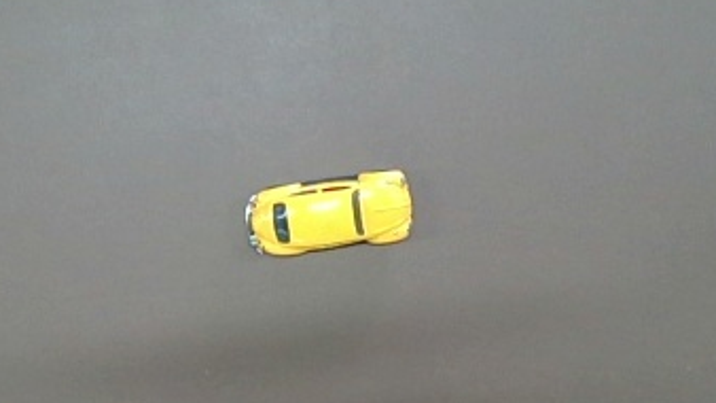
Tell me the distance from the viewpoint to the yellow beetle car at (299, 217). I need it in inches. 20.9 in
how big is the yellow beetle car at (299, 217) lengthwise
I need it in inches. 4.3 in
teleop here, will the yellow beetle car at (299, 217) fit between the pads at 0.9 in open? No
